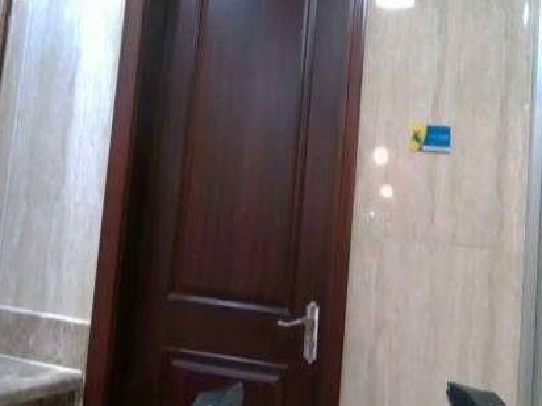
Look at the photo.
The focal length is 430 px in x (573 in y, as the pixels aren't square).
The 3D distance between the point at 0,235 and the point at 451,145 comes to 151 centimeters.
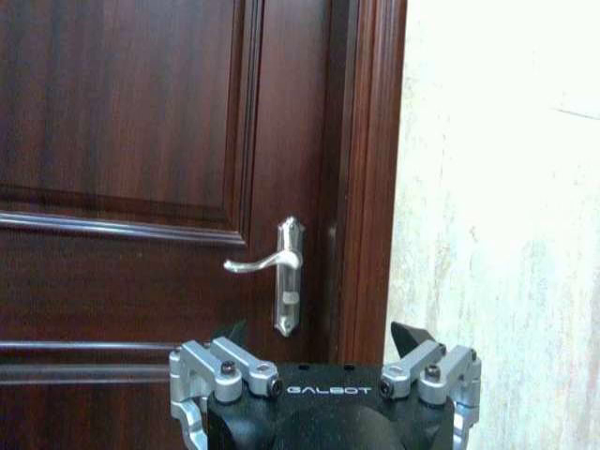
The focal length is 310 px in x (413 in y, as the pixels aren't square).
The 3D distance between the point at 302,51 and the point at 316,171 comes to 15 centimeters.
